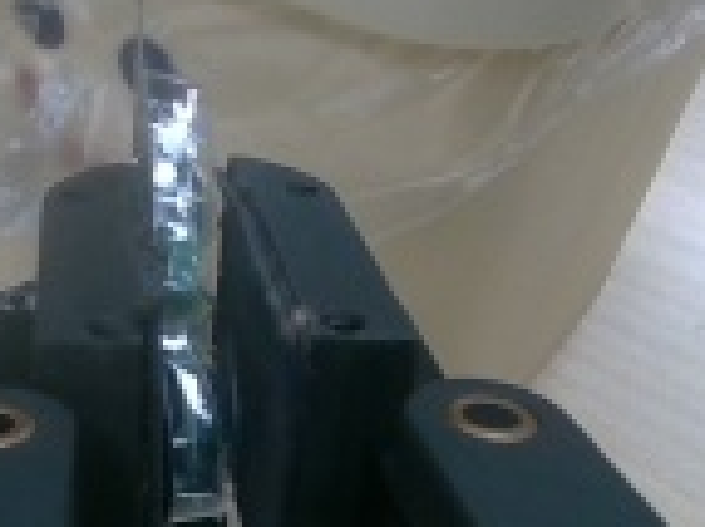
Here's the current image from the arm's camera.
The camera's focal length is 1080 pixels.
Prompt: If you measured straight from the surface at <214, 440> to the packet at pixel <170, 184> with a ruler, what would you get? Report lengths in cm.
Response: Estimated: 2.5 centimeters.

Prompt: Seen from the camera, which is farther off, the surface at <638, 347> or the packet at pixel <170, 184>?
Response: I'd go with the surface at <638, 347>.

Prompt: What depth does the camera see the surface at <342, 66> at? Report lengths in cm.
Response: Roughly 15.9 centimeters from the viewpoint.

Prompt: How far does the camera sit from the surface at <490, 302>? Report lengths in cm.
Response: 21.4 centimeters from the camera.

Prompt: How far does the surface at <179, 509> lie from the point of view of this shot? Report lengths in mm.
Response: I'd say 84 millimeters.

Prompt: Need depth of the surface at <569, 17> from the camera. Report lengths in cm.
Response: The depth is 15.4 centimeters.

